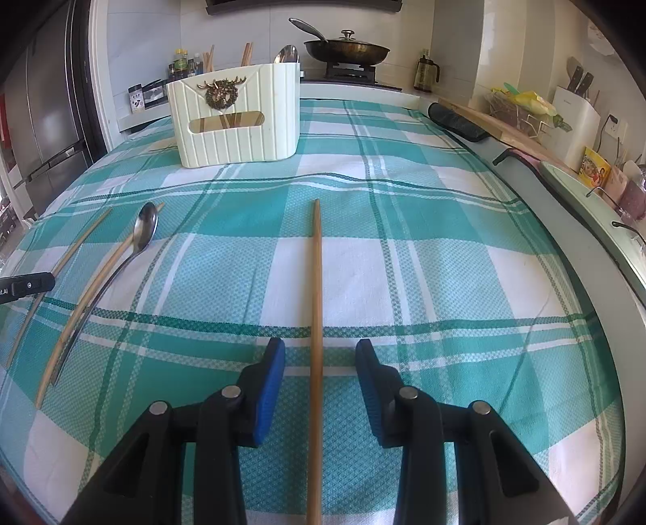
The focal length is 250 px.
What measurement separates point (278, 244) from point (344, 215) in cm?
6.4

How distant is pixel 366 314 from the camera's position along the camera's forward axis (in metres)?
0.14

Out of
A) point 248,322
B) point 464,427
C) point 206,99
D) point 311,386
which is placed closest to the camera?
point 464,427

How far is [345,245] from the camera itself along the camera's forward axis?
17.8 cm

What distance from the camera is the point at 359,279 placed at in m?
0.16

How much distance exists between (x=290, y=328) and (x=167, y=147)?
436 millimetres

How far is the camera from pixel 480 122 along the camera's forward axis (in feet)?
0.98

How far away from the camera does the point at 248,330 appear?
0.13 meters

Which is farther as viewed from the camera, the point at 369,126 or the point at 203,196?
the point at 369,126

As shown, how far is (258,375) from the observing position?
8.3 cm

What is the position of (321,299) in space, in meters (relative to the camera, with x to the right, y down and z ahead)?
(0.001, 0.012, 0.146)

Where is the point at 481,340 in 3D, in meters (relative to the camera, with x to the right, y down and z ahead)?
(0.101, 0.038, 0.127)

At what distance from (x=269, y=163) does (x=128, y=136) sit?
0.64m

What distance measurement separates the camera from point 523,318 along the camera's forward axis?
0.448ft

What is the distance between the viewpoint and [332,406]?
0.347 feet

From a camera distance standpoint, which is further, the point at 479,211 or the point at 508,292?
the point at 479,211

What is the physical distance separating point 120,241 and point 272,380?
8.27 inches
